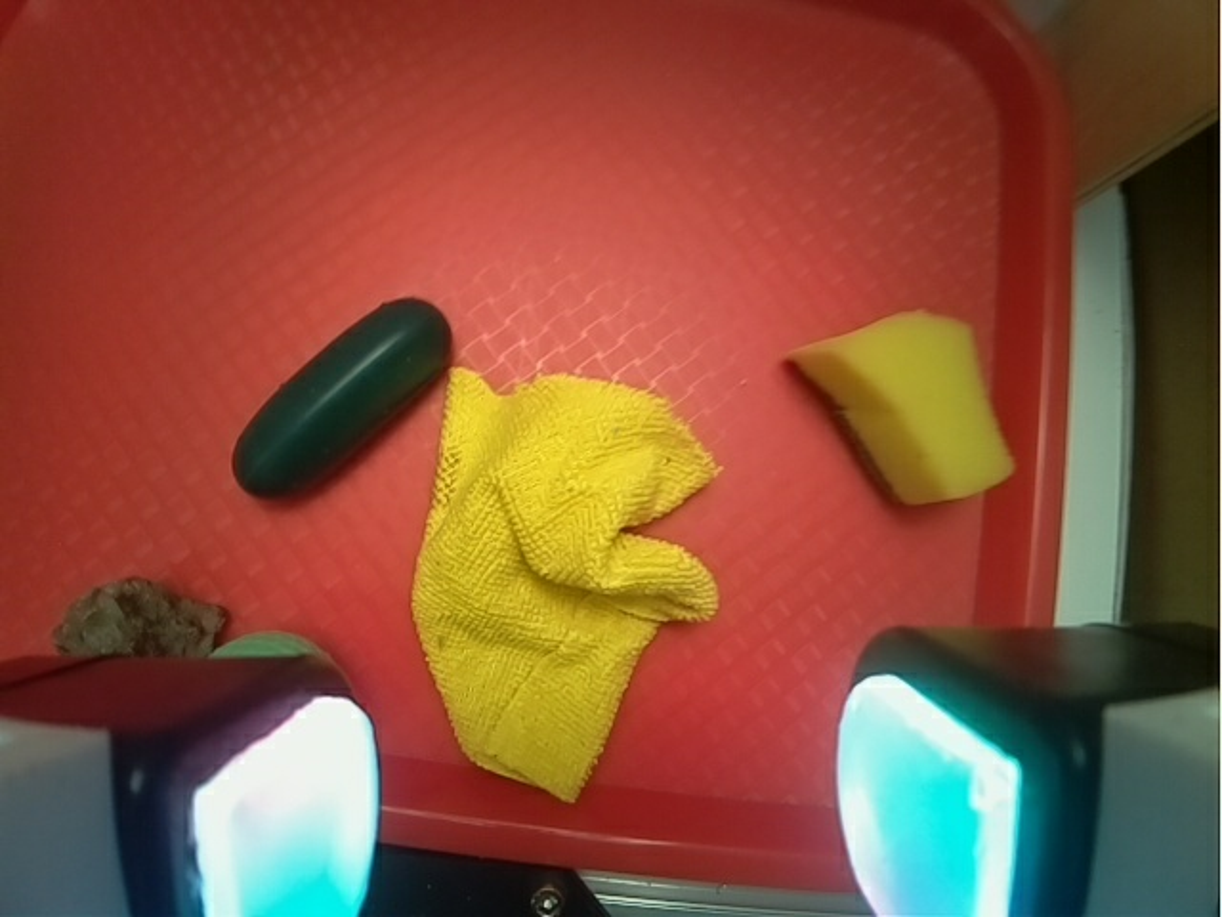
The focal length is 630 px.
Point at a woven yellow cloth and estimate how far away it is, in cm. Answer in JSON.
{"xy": [541, 600], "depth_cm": 17.0}
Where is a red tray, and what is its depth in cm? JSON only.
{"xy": [655, 195], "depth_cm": 19.9}
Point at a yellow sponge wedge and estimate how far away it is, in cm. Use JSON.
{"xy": [905, 383], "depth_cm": 16.7}
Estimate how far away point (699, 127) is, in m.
0.202
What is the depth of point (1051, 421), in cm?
18.0
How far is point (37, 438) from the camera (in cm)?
17.7
